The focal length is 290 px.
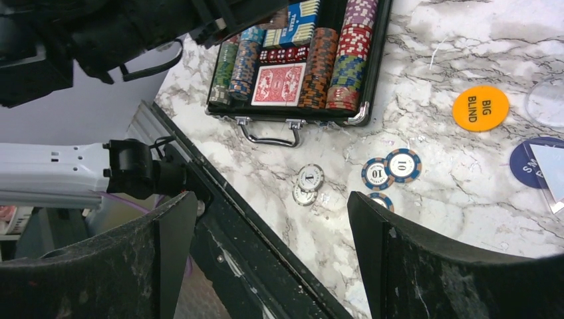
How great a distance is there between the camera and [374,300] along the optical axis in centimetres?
10.7

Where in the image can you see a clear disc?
(549,100)

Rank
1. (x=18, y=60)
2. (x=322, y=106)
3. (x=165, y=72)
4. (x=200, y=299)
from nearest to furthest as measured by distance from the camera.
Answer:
(x=18, y=60), (x=322, y=106), (x=200, y=299), (x=165, y=72)

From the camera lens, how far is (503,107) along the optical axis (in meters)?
0.282

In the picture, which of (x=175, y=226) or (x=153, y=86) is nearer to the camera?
(x=175, y=226)

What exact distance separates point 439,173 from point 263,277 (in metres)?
0.275

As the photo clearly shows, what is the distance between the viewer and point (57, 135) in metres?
0.646

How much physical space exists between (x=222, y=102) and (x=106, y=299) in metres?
0.437

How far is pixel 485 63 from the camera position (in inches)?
11.86

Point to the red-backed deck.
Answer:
[278,84]

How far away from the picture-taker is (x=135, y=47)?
264 millimetres

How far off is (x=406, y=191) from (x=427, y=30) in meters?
0.195

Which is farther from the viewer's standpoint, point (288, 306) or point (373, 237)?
point (288, 306)

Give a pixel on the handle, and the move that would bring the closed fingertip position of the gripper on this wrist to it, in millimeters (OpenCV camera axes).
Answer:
(270, 137), offset (-16, -56, 306)

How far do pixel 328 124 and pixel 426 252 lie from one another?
0.339 m

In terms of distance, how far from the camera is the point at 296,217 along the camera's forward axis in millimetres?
403

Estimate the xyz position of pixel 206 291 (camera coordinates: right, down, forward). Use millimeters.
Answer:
(-128, 216, 476)

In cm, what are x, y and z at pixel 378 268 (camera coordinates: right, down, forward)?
(3.4, 3.8, 10.2)

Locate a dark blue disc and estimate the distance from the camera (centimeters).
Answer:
[532, 163], 26.1 centimeters

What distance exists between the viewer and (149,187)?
0.483 meters

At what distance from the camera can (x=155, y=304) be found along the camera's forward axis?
10.0 cm
